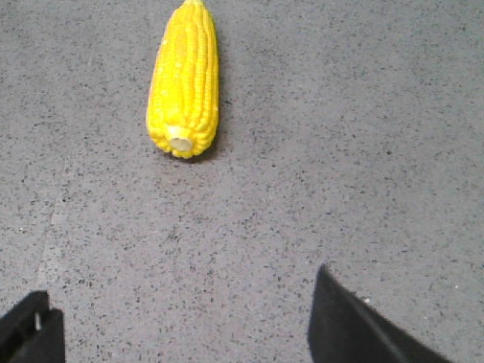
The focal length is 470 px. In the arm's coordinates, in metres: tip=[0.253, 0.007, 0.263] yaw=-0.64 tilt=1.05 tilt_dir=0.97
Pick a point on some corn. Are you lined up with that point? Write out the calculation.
Corn: at (182, 102)
Going straight down, the gripper lands: below the image
Gap right in the image ≈ -0.006 m
Gap up in the image ≈ 0.205 m
Image right, in the arm's axes = (cos(yaw), sin(yaw)) = (cos(-0.64), sin(-0.64)) = (0.802, -0.597)
Image up, in the arm's axes = (-sin(yaw), cos(yaw)) = (0.597, 0.802)
Move = gap right × image right + gap up × image up = -0.006 × (0.802, -0.597) + 0.205 × (0.597, 0.802) = (0.118, 0.168) m
New position = tip + move = (0.253, 0.007) + (0.118, 0.168) = (0.371, 0.175) m
Length of the move = √(0.118² + 0.168²) = 0.205 m
Lined up (within 0.02 m)? 0.205 ≥ 0.02, so no
